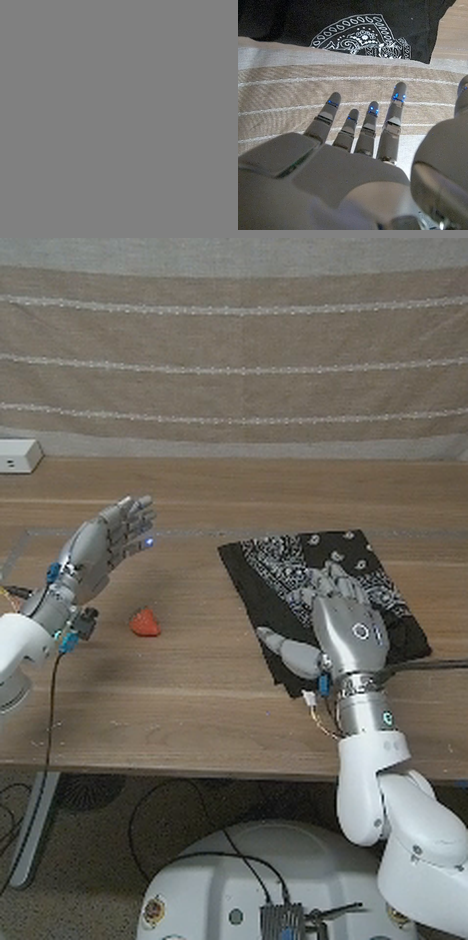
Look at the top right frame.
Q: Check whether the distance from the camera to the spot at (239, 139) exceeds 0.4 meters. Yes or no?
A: Yes
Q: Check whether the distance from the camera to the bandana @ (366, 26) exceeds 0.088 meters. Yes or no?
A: Yes
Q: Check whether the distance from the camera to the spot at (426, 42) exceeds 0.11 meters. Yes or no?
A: Yes
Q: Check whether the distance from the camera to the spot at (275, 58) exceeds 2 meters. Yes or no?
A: No
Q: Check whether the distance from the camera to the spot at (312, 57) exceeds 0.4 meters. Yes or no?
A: Yes
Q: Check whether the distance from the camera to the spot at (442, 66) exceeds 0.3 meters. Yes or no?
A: Yes
